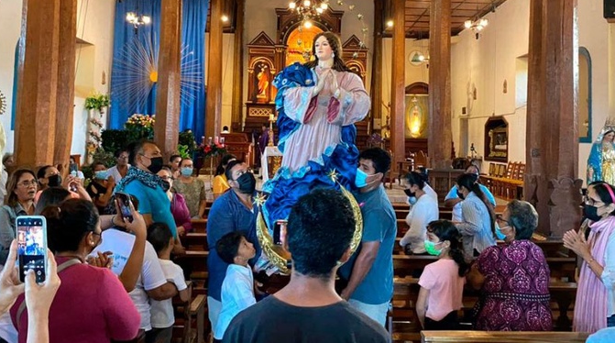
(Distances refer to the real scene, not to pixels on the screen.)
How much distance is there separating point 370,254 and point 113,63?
1536cm

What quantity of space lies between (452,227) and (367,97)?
36.3 inches

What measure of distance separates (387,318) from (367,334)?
6.46ft

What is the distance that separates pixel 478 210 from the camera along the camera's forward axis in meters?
4.10

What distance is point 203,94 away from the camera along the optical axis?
50.2ft

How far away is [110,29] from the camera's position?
15650 mm

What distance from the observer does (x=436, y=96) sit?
9482 mm

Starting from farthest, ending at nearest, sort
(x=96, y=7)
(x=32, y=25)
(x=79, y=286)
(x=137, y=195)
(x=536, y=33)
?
1. (x=96, y=7)
2. (x=536, y=33)
3. (x=32, y=25)
4. (x=137, y=195)
5. (x=79, y=286)

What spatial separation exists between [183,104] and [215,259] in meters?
12.8

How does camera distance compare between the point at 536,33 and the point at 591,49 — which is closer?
the point at 536,33

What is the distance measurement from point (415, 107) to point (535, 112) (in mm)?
13218

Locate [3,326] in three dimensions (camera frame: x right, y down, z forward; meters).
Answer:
(-1.22, 0.62, 2.08)

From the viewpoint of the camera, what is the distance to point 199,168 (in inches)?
467

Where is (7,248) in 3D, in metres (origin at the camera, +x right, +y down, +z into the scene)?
(-1.82, 0.46, 3.13)

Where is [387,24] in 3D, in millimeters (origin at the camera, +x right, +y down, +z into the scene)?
(2520, -4643, 15708)

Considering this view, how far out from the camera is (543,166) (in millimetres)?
6007

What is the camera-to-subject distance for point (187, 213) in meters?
4.77

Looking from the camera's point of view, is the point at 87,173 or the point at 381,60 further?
the point at 381,60

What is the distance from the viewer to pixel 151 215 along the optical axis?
3.29 meters

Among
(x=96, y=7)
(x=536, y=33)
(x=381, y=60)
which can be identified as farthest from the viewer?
(x=381, y=60)

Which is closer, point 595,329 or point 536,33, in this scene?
point 595,329

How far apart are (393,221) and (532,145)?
458 cm

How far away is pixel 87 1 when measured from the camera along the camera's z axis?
13.8m
